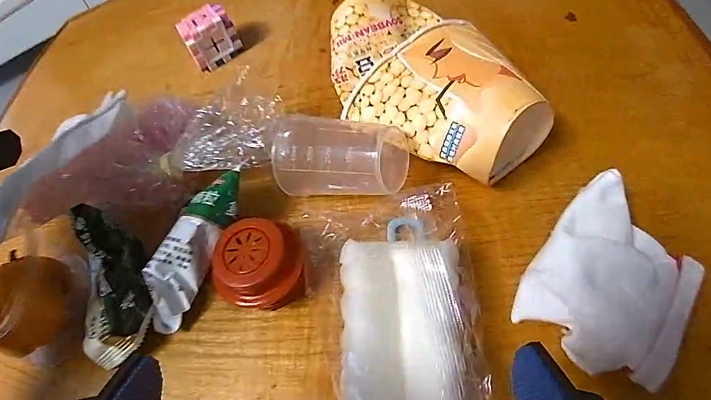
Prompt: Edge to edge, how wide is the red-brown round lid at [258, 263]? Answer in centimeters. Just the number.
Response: 4.0

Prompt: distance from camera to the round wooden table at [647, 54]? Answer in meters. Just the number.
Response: 0.220

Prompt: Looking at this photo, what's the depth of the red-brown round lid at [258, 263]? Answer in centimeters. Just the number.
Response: 17.3

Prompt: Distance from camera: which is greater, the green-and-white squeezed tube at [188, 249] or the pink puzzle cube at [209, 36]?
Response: pink puzzle cube

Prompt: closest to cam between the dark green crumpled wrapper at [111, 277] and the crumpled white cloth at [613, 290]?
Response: crumpled white cloth

